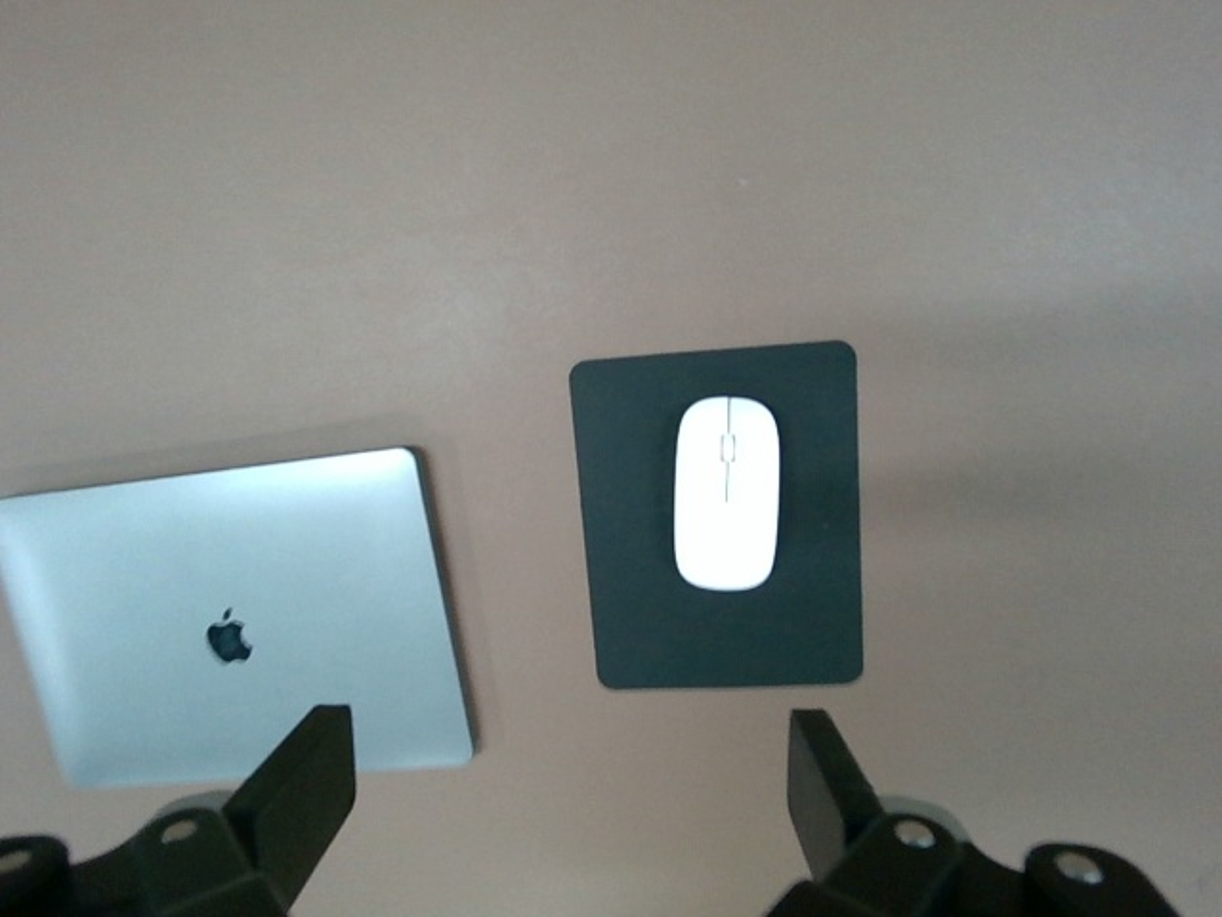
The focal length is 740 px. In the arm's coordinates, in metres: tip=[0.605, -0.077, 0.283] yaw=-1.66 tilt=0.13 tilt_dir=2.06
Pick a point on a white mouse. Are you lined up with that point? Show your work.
White mouse: pixel (728, 449)
Going straight down, the gripper lands at: (651, 494)
Error right in the picture ~ 0.044 m
Error up in the picture ~ 0.030 m
Picture right, in the arm's axes = (cos(yaw), sin(yaw)) = (cos(-1.66), sin(-1.66)) = (-0.089, -0.996)
Picture up, in the arm's axes = (-sin(yaw), cos(yaw)) = (0.996, -0.089)
Move = error right * picture right + error up * picture up = 0.044 * (-0.089, -0.996) + 0.030 * (0.996, -0.089) = (0.026, -0.046) m
Goal = tip + move = (0.605, -0.077) + (0.026, -0.046) = (0.631, -0.123) m
Length of the move = sqrt(0.026**2 + (-0.046)**2) = 0.053 m
Lined up (within 0.02 m)? 0.053 >= 0.02, so no
